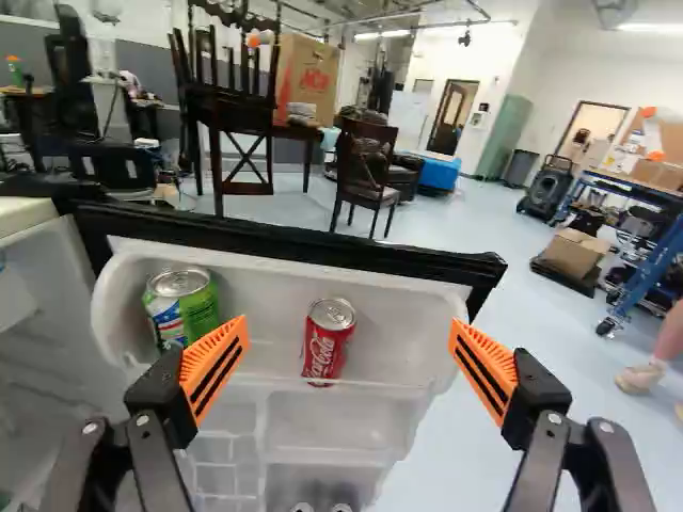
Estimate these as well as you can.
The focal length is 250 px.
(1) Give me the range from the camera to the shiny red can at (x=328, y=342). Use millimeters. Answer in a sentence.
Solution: The camera is separated from the shiny red can at (x=328, y=342) by 270 millimeters.
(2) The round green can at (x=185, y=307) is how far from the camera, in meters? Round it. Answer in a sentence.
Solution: In this image, the depth of the round green can at (x=185, y=307) is roughly 0.24 meters.
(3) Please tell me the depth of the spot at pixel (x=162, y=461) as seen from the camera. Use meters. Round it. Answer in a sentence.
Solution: The spot at pixel (x=162, y=461) has a depth from the camera of 0.07 meters.
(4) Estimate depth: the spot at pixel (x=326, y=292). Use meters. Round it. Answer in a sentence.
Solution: The spot at pixel (x=326, y=292) lies at roughly 0.31 meters from the camera.
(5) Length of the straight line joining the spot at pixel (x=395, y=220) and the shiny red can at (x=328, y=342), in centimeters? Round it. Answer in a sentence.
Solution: The real-world distance between the spot at pixel (x=395, y=220) and the shiny red can at (x=328, y=342) is approximately 261 centimeters.
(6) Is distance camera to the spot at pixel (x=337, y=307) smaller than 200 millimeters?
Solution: no
